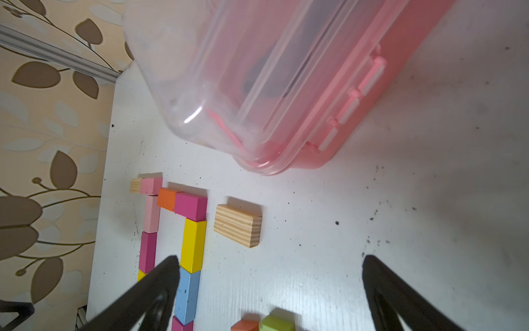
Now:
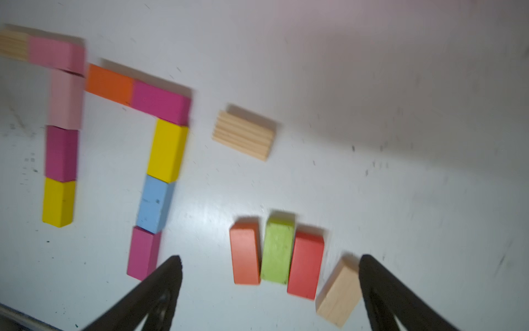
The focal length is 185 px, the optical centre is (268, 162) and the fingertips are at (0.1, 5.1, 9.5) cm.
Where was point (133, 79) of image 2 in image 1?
[175, 192]
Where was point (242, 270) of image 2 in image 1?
out of view
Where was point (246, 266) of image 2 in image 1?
out of view
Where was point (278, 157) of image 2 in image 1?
[267, 241]
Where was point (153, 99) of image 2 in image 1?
[183, 204]
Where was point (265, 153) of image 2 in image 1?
[249, 239]
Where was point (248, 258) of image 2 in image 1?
out of view
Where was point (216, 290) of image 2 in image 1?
out of view
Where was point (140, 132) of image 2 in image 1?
[180, 229]
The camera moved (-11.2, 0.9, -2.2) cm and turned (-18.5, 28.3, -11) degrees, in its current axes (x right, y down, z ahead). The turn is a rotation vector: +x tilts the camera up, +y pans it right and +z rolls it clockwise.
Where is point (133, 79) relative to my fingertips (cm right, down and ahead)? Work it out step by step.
Match in image 1: (175, 192)
Lens distortion: small
Without the rotation = (175, 192) rotated by (18.5, -28.3, 11) degrees = (-1, 88)
Parallax in x = -1 - 133 = -134 px
Pixels from centre = -1 - 268 = -269 px
Depth = (focal length * move right - pixels from centre * move ahead) / parallax = (185 * (-11.2) - (-269) * (-2.2)) / (-134) = (-2072 - 591.8) / (-134) = -2663.8 / (-134) = 19.9 cm
Right of the camera: about -14.7 cm
Down from the camera: about -8.3 cm
Offset = (right, down, depth) - fingertips = (-14.7, -8.3, 19.9) - (0.1, 5.1, 9.5) = (-14.8, -13.4, 10.4) cm
Between the fingers? no
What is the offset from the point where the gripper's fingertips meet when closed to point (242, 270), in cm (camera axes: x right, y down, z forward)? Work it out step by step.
Match in image 1: out of view, so can't triangulate
Estimated depth: about 20.1 cm
Right of the camera: about -2.9 cm
Down from the camera: about 11.0 cm
Offset = (right, down, depth) - fingertips = (-2.9, 11.0, 20.1) - (0.1, 5.1, 9.5) = (-3.0, 5.9, 10.6) cm
Between the fingers? no
